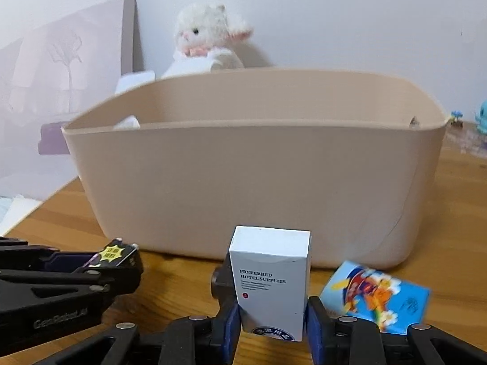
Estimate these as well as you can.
Measured against the blue cartoon tissue pack at x=359, y=290, the white box at x=270, y=260 falls to the left in the image.
the depth move for the blue cartoon tissue pack at x=359, y=290 to reach the white box at x=270, y=260, relative to the camera, is closer
